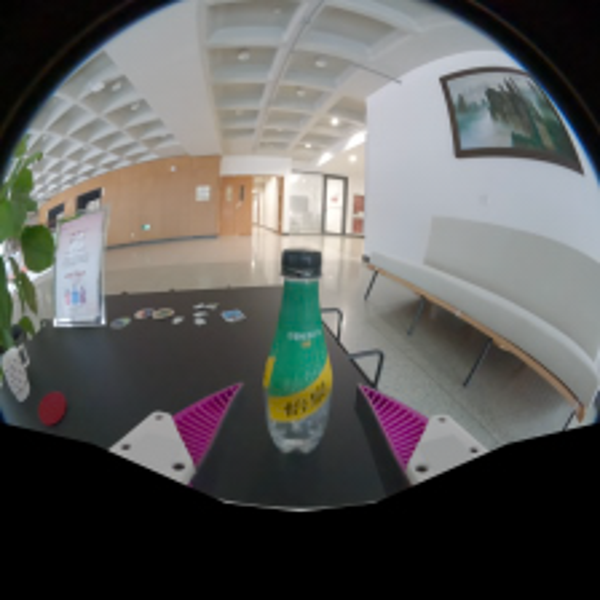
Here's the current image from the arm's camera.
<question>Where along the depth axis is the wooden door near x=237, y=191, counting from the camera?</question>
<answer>690.4 centimeters</answer>
